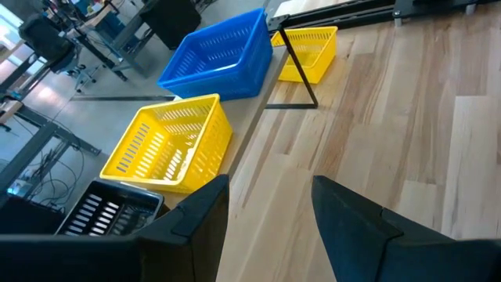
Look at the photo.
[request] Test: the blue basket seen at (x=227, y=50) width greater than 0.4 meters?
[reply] No
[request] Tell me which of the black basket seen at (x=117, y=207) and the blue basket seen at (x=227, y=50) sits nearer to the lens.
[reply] The black basket
